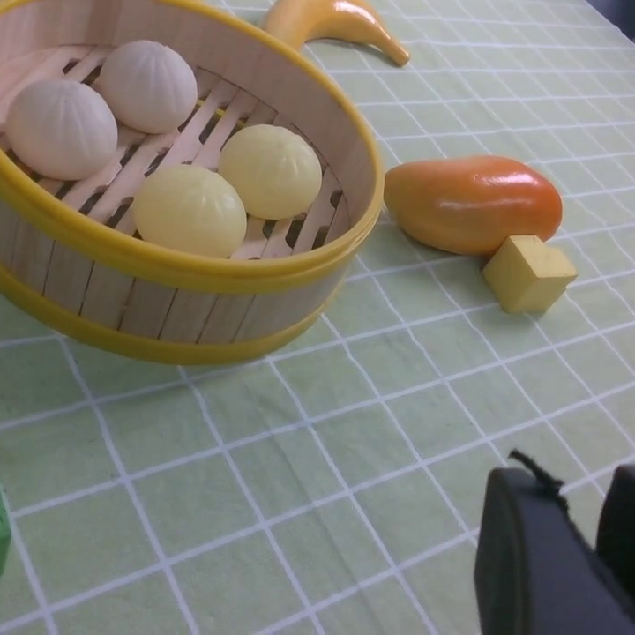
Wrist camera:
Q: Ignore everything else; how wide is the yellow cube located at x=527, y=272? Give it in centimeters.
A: About 5.0cm.
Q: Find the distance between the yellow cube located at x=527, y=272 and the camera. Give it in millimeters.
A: About 485mm.
